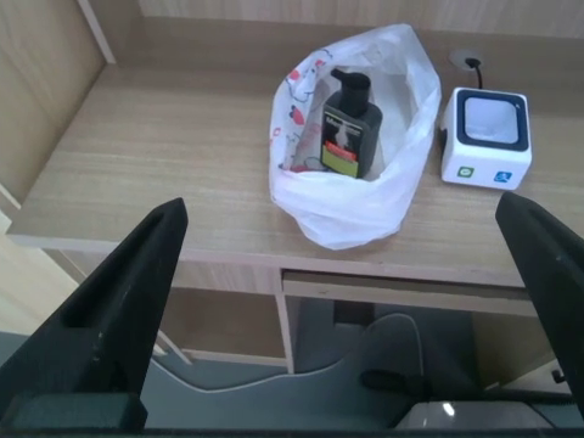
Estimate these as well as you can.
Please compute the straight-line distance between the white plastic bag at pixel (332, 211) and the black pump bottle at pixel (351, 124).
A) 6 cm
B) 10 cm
B
